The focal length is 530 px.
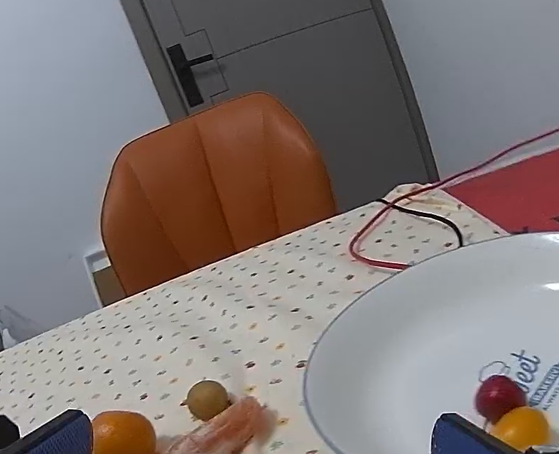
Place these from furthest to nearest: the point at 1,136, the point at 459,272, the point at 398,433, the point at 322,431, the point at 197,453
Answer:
the point at 1,136 → the point at 459,272 → the point at 197,453 → the point at 398,433 → the point at 322,431

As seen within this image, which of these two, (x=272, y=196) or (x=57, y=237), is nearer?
(x=272, y=196)

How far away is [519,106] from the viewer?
4.013ft

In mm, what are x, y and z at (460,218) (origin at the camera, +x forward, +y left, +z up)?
(465, -165, 10)

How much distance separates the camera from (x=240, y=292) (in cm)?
50.5

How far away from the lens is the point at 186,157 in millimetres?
1111

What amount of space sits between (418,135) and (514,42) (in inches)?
35.35

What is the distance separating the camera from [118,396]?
393 millimetres

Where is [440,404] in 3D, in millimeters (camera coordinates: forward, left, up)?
(252, -83, -89)

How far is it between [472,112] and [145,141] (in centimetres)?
97.1

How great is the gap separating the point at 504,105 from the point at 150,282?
3.267 feet

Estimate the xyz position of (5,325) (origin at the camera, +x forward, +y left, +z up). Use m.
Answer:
(1.761, 1.019, -0.347)

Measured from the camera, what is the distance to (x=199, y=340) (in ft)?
1.417

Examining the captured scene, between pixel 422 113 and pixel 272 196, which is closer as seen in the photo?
pixel 272 196

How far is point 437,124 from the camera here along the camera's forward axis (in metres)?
1.845

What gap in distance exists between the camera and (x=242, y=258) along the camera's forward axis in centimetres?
60.2

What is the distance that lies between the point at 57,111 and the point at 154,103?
1.225ft

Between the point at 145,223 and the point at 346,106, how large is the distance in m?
1.128

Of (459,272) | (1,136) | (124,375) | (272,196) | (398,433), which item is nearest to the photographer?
(398,433)

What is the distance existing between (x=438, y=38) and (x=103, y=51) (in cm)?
117.2

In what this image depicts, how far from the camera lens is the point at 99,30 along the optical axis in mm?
1800

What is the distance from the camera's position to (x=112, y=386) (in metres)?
0.412
